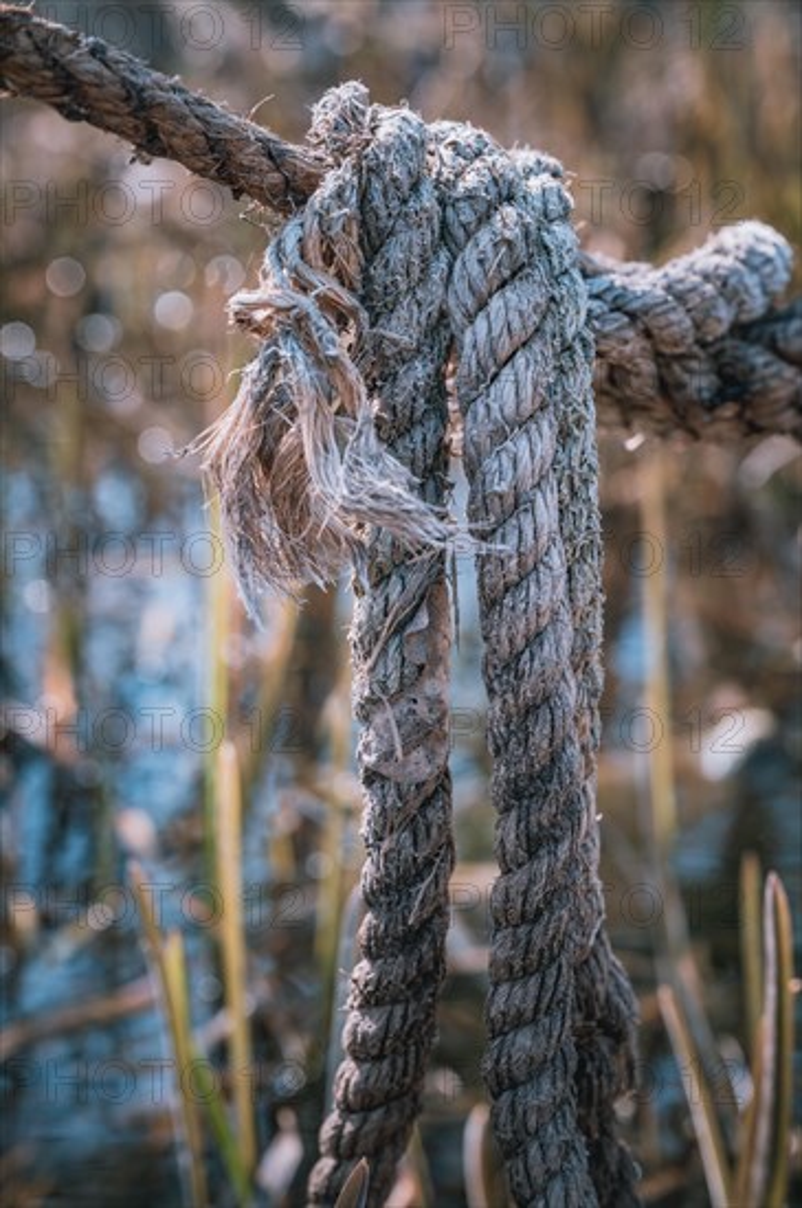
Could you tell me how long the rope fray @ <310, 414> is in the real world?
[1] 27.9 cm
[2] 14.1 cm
[2]
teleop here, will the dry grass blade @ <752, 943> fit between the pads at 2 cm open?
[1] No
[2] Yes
[2]
